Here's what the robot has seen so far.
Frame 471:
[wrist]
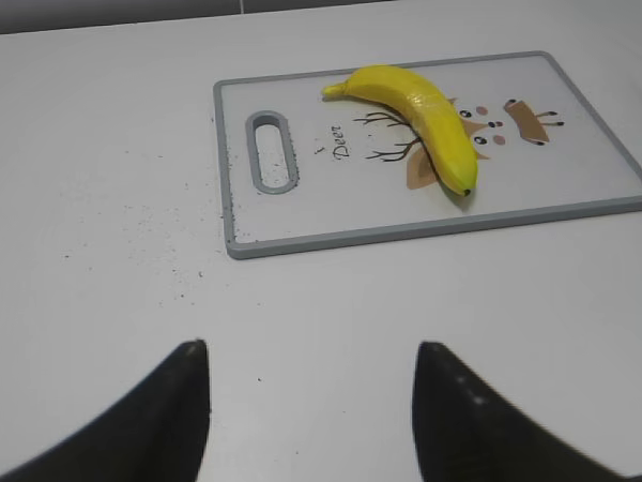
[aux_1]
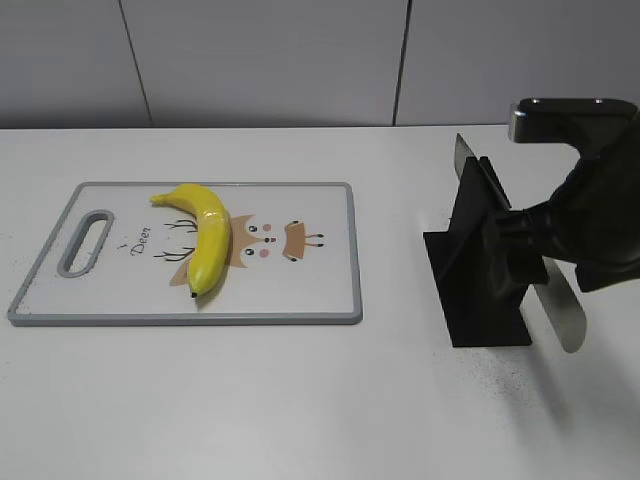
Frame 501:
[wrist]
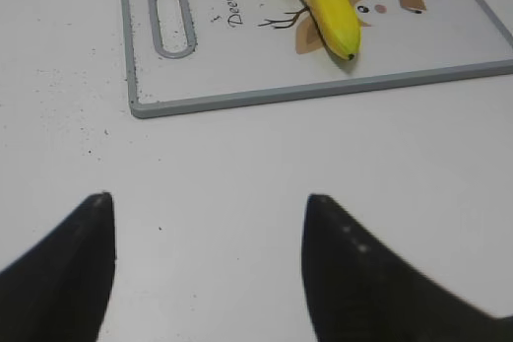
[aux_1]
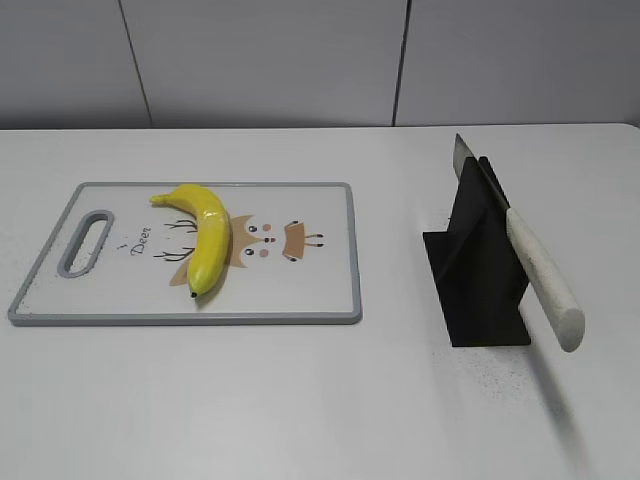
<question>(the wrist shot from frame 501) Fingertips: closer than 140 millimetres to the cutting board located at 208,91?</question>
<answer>No</answer>
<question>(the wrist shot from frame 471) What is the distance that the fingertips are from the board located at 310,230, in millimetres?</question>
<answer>Close to 303 millimetres.</answer>
